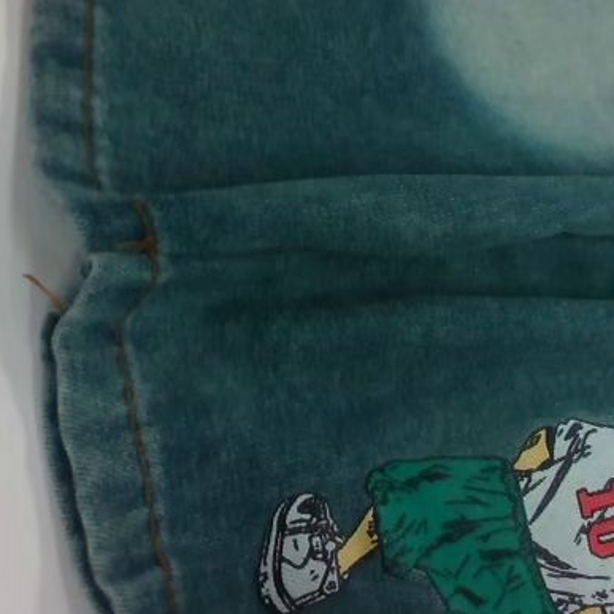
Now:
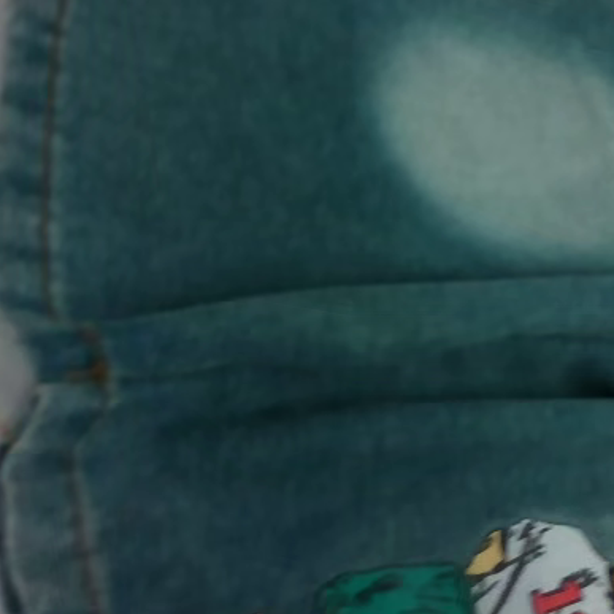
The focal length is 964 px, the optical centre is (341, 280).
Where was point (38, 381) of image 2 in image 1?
[89, 249]
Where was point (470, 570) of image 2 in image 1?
[517, 465]
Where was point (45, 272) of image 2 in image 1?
[90, 145]
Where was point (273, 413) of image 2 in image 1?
[321, 299]
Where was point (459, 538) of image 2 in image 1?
[506, 434]
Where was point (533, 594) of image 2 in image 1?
[580, 492]
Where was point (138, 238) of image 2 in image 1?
[184, 118]
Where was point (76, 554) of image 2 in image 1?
[128, 426]
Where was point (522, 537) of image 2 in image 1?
[569, 436]
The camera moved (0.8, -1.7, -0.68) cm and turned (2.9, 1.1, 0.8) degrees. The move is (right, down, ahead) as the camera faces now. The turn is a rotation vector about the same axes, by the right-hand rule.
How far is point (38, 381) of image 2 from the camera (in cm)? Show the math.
In image 1: (89, 249)
Lens distortion: small
With the camera's turn undone = (89, 249) rotated by (-2.9, -1.1, -0.8) degrees = (69, 301)
Parallax in y = 301 - 381 = -80 px
Pixels from centre = 301 - 280 = 21 px
Depth = (focal length × move down - pixels from centre × move ahead) / parallax = (964 × (-1.7) - 21 × (-0.68)) / (-80) = (-1638.8 - (-14.28)) / (-80) = -1624.52 / (-80) = 20.3 cm
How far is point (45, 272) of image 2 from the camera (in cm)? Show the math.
In image 1: (90, 145)
Lens distortion: small
With the camera's turn undone = (90, 145) rotated by (-2.9, -1.1, -0.8) degrees = (70, 198)
Parallax in y = 198 - 272 = -74 px
Pixels from centre = 198 - 280 = -82 px
Depth = (focal length × move down - pixels from centre × move ahead) / parallax = (964 × (-1.7) - (-82) × (-0.68)) / (-74) = (-1638.8 - 55.76) / (-74) = -1694.56 / (-74) = 22.9 cm
